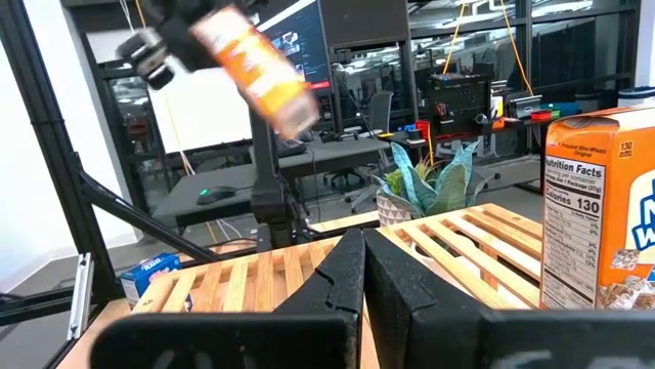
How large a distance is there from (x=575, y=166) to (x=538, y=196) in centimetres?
340.2

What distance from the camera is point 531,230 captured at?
0.331m

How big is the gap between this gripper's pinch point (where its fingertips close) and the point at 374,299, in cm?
2.7

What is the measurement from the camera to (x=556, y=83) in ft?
11.674

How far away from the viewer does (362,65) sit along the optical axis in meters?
3.330

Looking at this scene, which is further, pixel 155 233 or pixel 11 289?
pixel 11 289

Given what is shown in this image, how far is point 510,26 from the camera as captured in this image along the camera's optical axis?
3.412 m

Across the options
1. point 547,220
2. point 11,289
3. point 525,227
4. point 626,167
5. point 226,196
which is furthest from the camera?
point 11,289

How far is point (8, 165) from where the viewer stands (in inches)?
102.24

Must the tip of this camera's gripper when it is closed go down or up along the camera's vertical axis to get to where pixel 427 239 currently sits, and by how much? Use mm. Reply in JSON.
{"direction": "down", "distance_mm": 39}

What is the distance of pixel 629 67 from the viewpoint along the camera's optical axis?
356.1 cm

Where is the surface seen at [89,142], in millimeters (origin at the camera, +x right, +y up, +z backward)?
(-2172, 369, -2922)

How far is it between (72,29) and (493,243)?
375.6 cm

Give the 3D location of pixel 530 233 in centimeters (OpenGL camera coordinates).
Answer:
(19.5, -4.8, -32.6)

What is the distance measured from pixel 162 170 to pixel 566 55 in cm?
444.2

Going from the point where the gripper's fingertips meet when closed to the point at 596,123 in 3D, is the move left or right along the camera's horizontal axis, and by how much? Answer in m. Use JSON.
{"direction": "right", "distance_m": 0.112}

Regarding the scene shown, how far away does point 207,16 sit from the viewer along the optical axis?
34.8 cm

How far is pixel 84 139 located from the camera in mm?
2899

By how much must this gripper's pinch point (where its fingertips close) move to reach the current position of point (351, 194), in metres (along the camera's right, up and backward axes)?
(0.169, -0.078, -3.220)

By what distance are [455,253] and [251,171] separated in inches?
45.17

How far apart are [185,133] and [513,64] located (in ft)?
11.329

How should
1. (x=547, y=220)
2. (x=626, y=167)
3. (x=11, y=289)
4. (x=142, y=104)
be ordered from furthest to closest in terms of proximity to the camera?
(x=142, y=104)
(x=11, y=289)
(x=547, y=220)
(x=626, y=167)

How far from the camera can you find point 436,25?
3358 millimetres

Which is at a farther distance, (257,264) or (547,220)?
(257,264)

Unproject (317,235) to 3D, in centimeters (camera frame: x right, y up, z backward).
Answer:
(-3.4, -10.8, -71.0)

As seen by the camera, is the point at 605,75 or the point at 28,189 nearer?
the point at 28,189

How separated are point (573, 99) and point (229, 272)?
4394 mm
